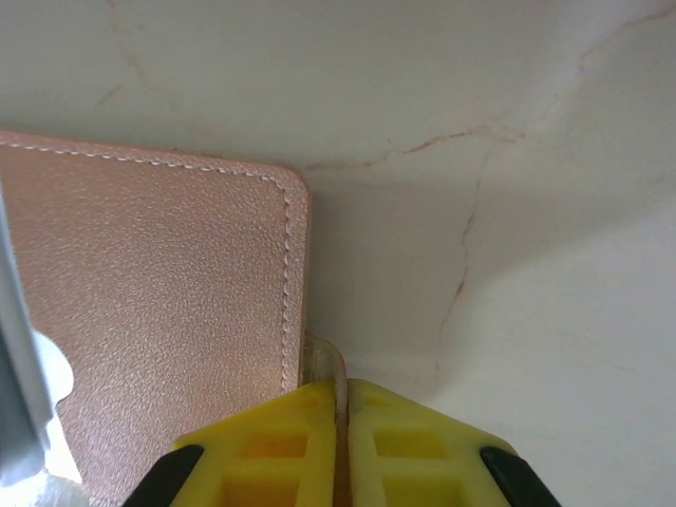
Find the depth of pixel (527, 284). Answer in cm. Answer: 9.3cm
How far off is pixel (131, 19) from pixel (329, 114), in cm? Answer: 3.9cm
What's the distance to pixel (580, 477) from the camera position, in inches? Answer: 4.7in
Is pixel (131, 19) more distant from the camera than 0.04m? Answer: Yes
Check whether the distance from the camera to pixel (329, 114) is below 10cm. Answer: Yes
